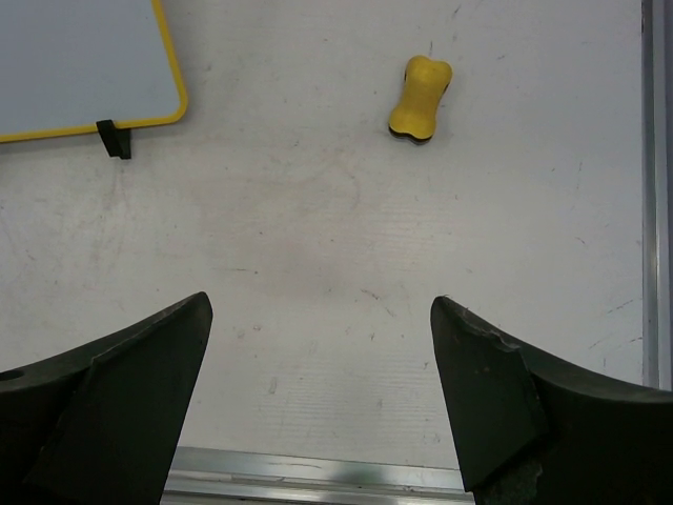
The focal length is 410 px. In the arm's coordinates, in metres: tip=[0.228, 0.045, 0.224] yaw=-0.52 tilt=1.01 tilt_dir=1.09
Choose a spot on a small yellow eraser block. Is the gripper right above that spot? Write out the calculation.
Small yellow eraser block: at (428, 76)
Spot straight below the gripper: (343, 307)
Gap right in the picture ~ 0.074 m
Gap up in the picture ~ 0.198 m
Picture right, in the arm's axes = (cos(yaw), sin(yaw)) = (cos(-0.52), sin(-0.52)) = (0.868, -0.497)
Picture up, in the arm's axes = (-sin(yaw), cos(yaw)) = (0.497, 0.868)
Move = gap right * picture right + gap up * picture up = 0.074 * (0.868, -0.497) + 0.198 * (0.497, 0.868) = (0.163, 0.135) m
Target = tip + move = (0.228, 0.045) + (0.163, 0.135) = (0.391, 0.180) m
Length of the move = sqrt(0.163**2 + 0.135**2) = 0.212 m
Lined up (within 0.02 m)? 0.212 >= 0.02, so no
